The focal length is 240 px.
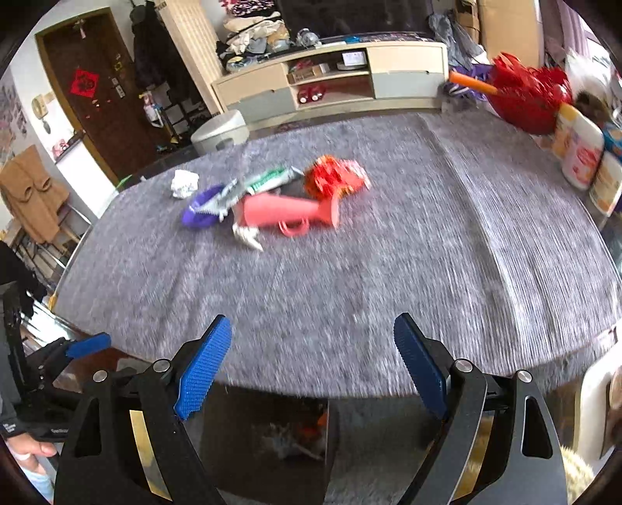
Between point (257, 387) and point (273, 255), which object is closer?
point (257, 387)

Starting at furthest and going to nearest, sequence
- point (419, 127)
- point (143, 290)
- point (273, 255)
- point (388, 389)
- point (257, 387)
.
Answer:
1. point (419, 127)
2. point (143, 290)
3. point (273, 255)
4. point (257, 387)
5. point (388, 389)

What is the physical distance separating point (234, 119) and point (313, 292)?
4.322 ft

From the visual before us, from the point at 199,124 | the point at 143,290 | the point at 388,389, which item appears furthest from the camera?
the point at 199,124

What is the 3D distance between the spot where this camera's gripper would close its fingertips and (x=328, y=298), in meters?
0.055

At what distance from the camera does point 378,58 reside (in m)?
0.978

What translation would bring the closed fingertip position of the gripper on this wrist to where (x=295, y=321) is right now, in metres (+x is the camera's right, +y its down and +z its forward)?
(-0.013, 0.013, 0.048)

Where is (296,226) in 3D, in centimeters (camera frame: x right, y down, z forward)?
(-1.4, -2.9, 23.3)

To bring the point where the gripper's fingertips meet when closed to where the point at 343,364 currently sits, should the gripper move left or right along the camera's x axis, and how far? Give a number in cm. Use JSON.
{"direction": "right", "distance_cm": 2.1}

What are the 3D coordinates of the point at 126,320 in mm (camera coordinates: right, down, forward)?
(-227, 80, 223)

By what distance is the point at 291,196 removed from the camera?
0.270m

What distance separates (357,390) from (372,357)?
0.024m

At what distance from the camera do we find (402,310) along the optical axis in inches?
6.33

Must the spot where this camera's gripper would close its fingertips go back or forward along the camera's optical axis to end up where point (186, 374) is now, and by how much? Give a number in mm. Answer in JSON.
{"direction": "back", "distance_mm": 62}

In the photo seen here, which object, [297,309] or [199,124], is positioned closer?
[297,309]

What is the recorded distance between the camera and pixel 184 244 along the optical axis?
27.2cm

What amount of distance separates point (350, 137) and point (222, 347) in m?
0.332

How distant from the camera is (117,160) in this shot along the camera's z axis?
1.438 meters

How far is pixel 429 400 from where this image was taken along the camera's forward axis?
2.58 inches

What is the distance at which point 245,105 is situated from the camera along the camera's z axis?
1310 mm

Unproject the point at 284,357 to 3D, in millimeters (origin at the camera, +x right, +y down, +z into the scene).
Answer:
(-19, 74, 162)

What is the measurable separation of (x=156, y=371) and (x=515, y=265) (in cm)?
24.6

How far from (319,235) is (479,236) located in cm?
15.0

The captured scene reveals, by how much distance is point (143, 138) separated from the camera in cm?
173.9

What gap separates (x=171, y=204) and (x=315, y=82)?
4.772 feet

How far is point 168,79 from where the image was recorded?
1.352 metres

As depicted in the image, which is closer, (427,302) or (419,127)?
(427,302)
